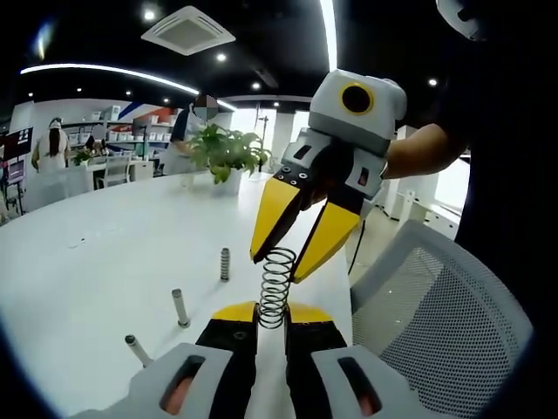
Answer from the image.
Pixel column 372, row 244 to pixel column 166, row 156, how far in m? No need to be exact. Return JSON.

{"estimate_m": 2.9}

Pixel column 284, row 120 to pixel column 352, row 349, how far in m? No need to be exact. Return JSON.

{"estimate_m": 5.8}

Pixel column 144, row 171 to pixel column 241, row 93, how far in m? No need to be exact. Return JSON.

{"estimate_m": 3.7}

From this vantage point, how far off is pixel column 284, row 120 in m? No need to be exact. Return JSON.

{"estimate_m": 5.1}

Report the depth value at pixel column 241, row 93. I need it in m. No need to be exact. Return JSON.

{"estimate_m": 4.5}

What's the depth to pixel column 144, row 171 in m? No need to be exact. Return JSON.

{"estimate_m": 2.4}

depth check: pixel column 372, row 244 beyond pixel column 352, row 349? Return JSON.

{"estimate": true}

